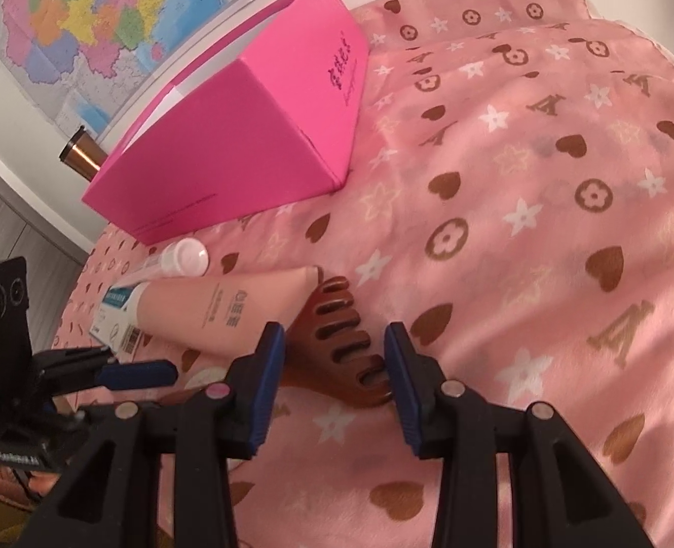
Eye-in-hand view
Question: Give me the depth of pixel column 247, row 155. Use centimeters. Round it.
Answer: 18 centimetres

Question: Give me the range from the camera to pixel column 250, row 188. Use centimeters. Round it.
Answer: 21 centimetres

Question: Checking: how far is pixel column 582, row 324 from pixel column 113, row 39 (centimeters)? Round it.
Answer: 68 centimetres

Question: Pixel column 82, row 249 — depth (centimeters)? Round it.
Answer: 117 centimetres

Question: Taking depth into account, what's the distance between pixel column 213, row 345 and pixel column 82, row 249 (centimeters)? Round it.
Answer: 158 centimetres

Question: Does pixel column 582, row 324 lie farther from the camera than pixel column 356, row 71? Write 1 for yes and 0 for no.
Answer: 0

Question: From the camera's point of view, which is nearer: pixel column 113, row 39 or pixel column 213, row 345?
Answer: pixel column 213, row 345

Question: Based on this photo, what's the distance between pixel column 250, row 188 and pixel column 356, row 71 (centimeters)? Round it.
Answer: 15 centimetres

